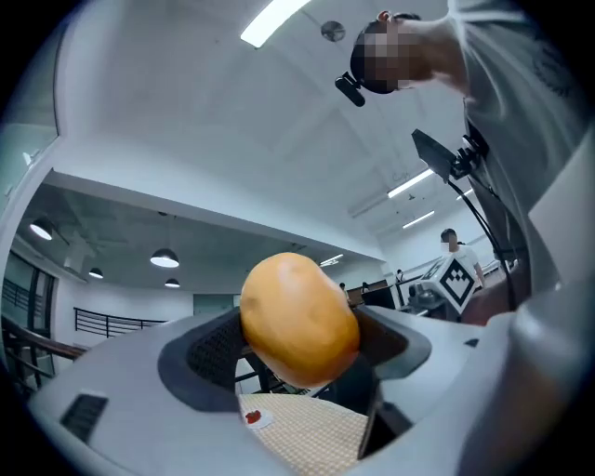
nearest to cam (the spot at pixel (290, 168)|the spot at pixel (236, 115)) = spot at pixel (236, 115)
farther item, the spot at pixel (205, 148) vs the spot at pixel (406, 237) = spot at pixel (406, 237)
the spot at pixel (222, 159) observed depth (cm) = 152
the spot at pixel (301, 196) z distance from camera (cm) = 248
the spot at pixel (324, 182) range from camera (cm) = 320
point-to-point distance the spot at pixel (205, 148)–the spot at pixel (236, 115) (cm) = 85
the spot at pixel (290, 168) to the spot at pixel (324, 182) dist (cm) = 95
